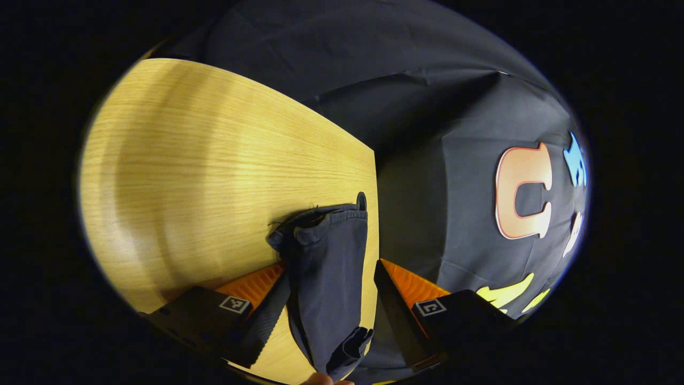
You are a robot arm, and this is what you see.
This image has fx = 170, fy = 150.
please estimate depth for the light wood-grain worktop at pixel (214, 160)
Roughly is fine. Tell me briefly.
Depth: 0.09 m.
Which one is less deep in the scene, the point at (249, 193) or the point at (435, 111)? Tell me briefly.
the point at (249, 193)
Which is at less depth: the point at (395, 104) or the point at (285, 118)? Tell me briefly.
Going with the point at (285, 118).
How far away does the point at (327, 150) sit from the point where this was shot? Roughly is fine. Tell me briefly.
Maybe 0.24 m.
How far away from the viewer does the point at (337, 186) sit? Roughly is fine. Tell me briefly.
About 0.26 m from the camera.
